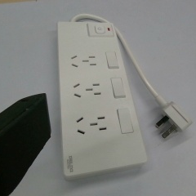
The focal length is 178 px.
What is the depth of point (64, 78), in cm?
21.2
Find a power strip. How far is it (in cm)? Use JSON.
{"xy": [99, 110], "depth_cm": 20.0}
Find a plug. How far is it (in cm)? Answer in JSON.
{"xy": [172, 120], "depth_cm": 20.8}
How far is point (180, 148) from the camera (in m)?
0.224
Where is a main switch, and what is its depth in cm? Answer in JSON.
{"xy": [100, 30], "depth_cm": 25.9}
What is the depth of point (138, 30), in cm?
31.4
